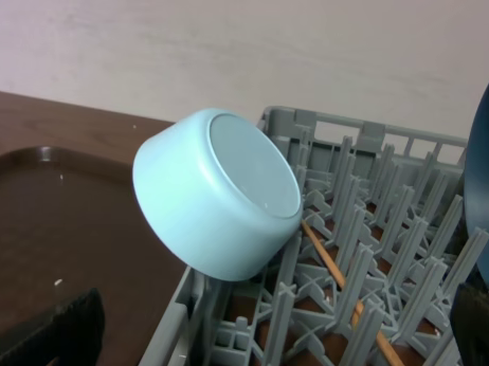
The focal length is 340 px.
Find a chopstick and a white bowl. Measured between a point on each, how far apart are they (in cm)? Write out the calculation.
Chopstick: pixel (392, 358), depth ≈ 23.7 cm
White bowl: pixel (213, 178), depth ≈ 18.2 cm
Gap across the image ≈ 16.8 cm
Depth gap = 23.7 - 18.2 = 5.5 cm
Straight-line distance = √(gap across the image² + depth gap²) = √(16.8² + 5.5²) = 17.7 cm
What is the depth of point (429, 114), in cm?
56.1
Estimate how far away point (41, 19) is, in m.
0.561
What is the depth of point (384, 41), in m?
0.518
